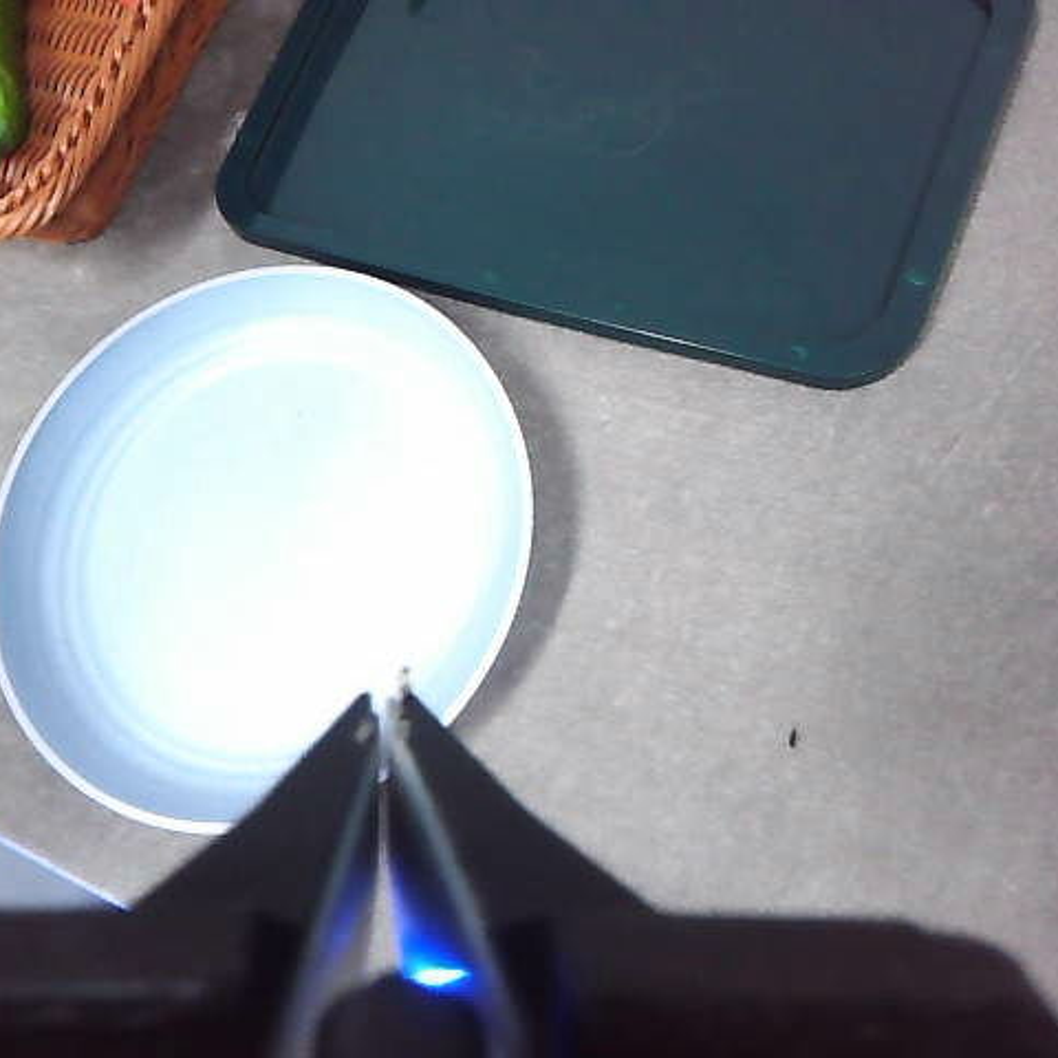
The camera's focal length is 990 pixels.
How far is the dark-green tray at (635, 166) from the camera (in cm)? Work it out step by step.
True size: about 26.9 cm
Edge pixels: (217, 195), (975, 195)
Size in pixels = 975 - 217 = 758 px
Distance = focal length * true size / size in pixels = 990 * 26.9 / 758 = 35.1 cm
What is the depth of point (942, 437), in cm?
30.1
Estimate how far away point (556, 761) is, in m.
0.31
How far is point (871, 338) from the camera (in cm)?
30.9
